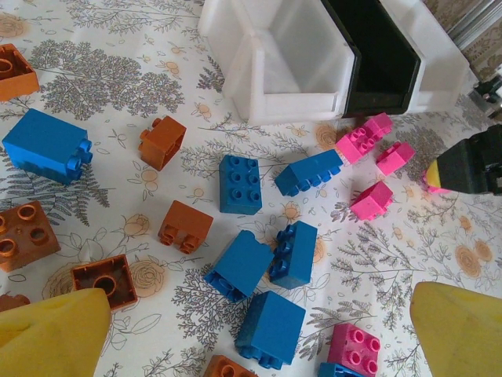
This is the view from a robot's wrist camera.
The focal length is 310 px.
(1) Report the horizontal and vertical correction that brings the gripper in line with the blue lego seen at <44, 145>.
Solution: Left by 14.1 cm / up by 1.0 cm
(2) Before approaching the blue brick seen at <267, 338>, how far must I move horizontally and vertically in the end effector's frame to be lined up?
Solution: Right by 0.7 cm / down by 10.5 cm
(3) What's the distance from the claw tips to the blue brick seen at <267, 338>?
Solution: 12.5 cm
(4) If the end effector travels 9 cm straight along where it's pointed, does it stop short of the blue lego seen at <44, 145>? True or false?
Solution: True
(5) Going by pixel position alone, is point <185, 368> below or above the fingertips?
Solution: Below
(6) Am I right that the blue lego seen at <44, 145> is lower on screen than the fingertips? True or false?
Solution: False
